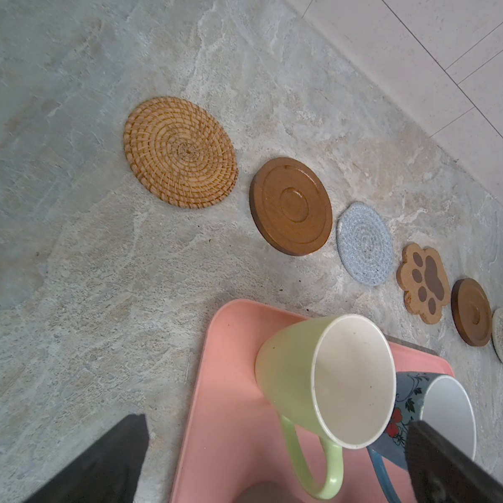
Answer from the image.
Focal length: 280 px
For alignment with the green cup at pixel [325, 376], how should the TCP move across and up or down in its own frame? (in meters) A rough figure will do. To line the gripper up with the green cup at pixel [325, 376] in its own frame, it should move 0.05 m right and 0.11 m down.
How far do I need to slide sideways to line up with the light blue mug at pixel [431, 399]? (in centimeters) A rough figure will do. Laterally, the light blue mug at pixel [431, 399] lies away from the gripper tips by 14 cm right.
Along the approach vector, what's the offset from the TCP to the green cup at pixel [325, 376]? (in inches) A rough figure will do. In the pointing direction, the distance still to close between the jaws and the green cup at pixel [325, 376] is 5 in.
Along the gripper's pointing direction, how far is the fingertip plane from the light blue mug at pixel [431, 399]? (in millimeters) Looking down the gripper's axis, the fingertips are behind the light blue mug at pixel [431, 399] by 110 mm.
